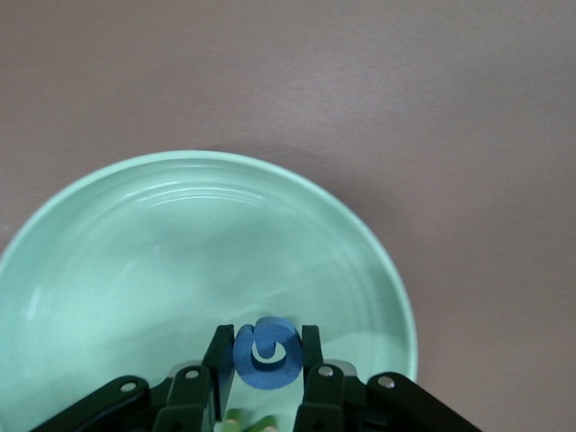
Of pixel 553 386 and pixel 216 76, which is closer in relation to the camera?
pixel 216 76

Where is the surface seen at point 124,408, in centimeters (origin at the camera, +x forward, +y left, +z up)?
(10.1, 4.8, -5.6)

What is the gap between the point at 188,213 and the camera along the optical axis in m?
0.168

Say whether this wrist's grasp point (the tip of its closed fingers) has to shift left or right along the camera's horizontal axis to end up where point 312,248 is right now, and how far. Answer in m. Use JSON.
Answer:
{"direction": "right", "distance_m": 0.022}

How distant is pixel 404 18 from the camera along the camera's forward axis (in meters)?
0.162

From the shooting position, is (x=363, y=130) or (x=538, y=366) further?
(x=538, y=366)

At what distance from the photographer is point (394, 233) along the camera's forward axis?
0.581 ft

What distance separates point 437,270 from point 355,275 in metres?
0.047

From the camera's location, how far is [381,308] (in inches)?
6.55

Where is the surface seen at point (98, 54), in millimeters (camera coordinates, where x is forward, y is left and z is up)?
(161, 90, 76)

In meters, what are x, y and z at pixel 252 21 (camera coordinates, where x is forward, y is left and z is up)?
(0.161, 0.017, 0.091)

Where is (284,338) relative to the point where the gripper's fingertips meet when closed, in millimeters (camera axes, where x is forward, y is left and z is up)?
(-24, -9, 11)

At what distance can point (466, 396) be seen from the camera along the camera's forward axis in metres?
0.192

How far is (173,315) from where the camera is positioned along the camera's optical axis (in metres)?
0.177

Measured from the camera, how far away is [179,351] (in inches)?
7.10

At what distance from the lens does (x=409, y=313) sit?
6.05 inches

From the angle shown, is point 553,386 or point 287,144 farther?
point 553,386

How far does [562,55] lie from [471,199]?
8.0 centimetres

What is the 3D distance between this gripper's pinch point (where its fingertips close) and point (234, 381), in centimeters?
3.9

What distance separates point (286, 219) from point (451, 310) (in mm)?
101

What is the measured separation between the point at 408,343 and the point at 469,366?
0.198ft

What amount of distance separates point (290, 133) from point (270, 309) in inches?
3.48

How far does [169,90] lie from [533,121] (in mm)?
178

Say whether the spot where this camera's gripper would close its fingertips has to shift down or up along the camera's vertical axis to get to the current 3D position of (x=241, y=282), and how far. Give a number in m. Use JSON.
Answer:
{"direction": "up", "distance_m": 0.027}

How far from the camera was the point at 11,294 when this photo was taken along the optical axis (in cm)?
15.5
